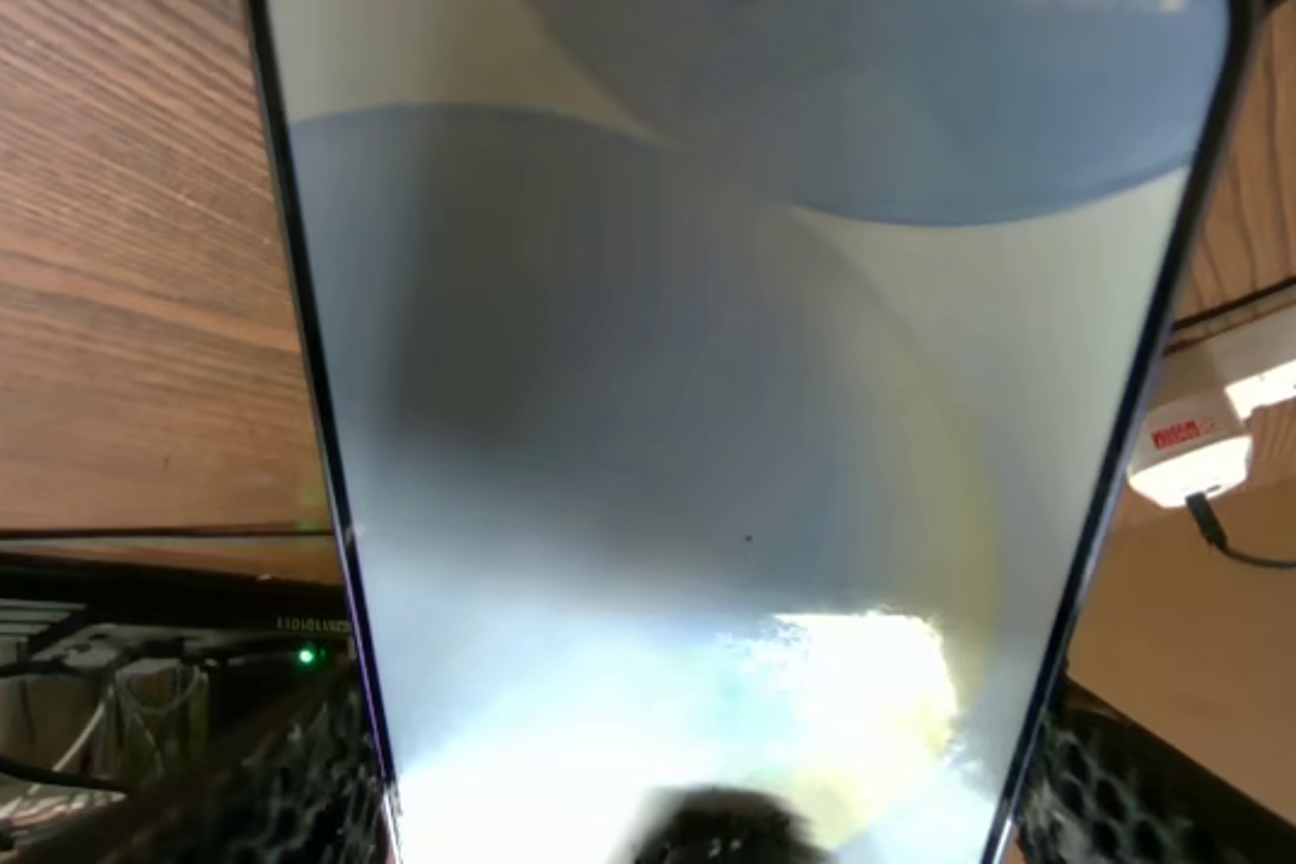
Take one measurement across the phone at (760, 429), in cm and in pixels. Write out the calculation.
True span ≈ 7.5 cm
Edge pixels: (319, 429), (1133, 429)
Span in the image = 1133 - 319 = 814 px
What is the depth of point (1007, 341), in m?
0.067
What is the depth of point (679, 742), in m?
0.088
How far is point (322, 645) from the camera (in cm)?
40.1
